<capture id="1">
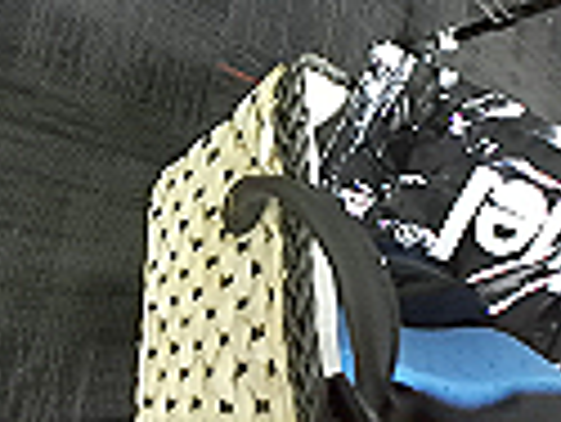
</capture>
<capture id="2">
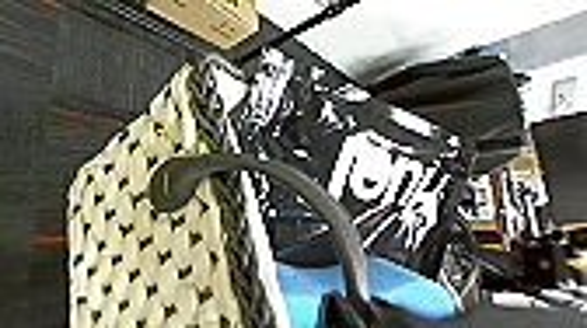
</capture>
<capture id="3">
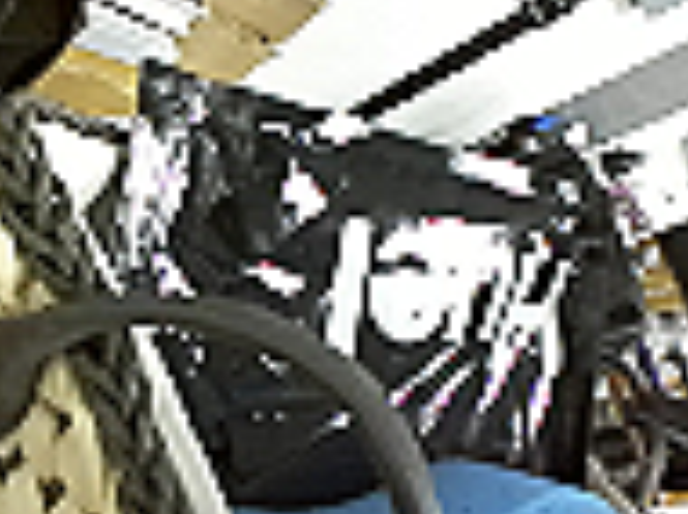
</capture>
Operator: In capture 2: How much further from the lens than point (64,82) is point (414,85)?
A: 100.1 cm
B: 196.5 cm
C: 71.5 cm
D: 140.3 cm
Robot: C
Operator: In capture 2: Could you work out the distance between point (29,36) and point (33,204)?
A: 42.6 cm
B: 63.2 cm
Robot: A
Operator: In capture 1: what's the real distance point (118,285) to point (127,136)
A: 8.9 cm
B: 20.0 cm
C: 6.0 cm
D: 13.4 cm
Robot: B
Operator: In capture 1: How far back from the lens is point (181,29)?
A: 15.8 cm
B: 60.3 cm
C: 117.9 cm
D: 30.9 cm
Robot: B
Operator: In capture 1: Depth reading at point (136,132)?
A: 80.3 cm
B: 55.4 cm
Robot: B
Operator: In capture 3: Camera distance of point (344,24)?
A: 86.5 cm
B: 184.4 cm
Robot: B
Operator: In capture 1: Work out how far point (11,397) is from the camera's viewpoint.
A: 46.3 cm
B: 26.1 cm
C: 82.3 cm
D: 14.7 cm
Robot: A
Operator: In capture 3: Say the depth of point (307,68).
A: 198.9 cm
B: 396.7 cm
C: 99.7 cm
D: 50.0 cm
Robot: A
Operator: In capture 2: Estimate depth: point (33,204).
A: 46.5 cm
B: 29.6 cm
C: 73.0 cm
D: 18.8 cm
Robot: C
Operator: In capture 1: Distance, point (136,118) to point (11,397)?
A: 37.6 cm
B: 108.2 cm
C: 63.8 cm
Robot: A
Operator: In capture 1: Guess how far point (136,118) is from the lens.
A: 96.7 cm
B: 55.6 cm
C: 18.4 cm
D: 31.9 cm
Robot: B
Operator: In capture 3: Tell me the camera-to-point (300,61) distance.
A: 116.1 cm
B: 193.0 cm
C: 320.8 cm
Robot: B
